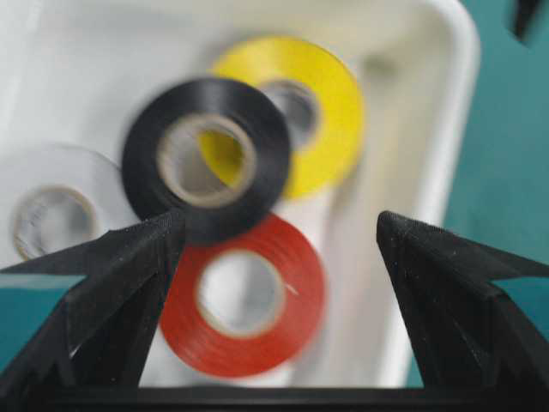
- extra camera distance the surface at (x=20, y=58) compared to the surface at (x=175, y=109) (inches): 1.6
- distance from camera to the surface at (x=84, y=74) (inches): 10.2
- the surface at (x=184, y=237) distance from lens (inches): 6.7
- the surface at (x=165, y=93) range from camera (inches): 8.6
- camera depth of the surface at (x=519, y=168) (inches): 10.2
